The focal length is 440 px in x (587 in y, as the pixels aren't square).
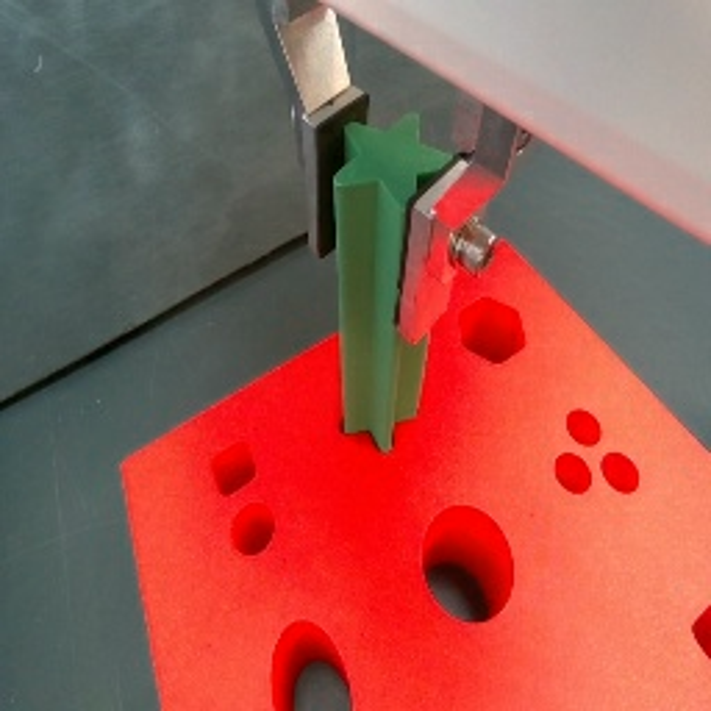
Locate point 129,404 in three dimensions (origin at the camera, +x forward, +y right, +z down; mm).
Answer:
(286, -144, 23)

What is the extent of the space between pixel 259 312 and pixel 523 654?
0.764ft

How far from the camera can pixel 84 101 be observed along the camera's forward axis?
29.0 cm

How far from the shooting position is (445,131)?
0.383 metres

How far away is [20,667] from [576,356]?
0.296 m

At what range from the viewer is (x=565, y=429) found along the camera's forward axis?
196 mm

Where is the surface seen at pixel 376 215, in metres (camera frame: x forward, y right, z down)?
(0.132, 0.009, -0.033)

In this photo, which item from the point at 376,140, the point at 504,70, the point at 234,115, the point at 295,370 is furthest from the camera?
the point at 234,115

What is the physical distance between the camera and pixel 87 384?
0.297 meters

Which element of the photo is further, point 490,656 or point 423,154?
point 490,656

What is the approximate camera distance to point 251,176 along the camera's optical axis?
1.079ft

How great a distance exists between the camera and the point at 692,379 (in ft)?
0.860

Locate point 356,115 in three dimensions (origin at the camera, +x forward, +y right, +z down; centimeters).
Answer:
(13.5, 0.3, -5.7)

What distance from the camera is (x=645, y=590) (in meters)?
0.160

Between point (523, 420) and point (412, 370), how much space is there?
6.2 centimetres

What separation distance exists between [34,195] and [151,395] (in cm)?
12.5

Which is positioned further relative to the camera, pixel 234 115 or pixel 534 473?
pixel 234 115

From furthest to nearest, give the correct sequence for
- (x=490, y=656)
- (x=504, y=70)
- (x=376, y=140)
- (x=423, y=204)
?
(x=490, y=656)
(x=376, y=140)
(x=423, y=204)
(x=504, y=70)

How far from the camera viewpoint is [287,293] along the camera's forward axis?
326mm

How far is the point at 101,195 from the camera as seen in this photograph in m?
0.297

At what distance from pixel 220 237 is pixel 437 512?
0.228 m

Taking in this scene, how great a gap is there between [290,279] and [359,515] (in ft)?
0.603
